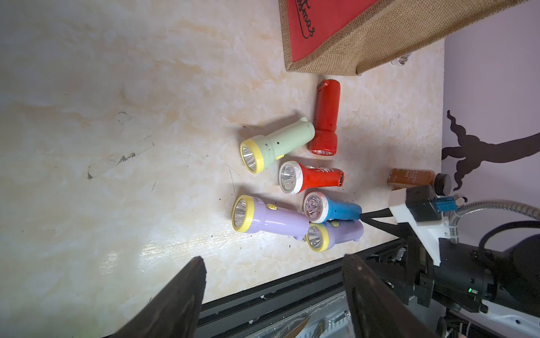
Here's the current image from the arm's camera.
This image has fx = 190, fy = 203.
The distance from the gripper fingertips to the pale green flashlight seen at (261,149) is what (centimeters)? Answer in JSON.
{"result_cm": 16.1}
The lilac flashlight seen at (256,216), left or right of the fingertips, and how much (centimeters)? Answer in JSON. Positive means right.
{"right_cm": -2.0}
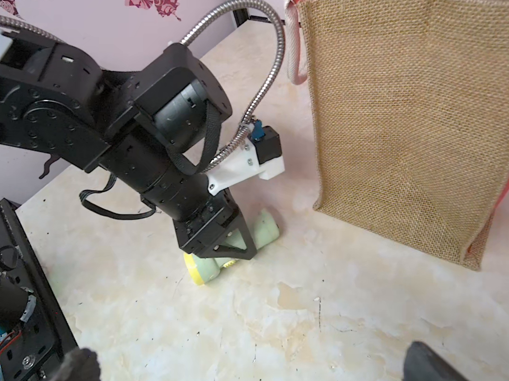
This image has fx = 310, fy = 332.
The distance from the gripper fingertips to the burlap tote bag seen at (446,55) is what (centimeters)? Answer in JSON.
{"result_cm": 23.4}
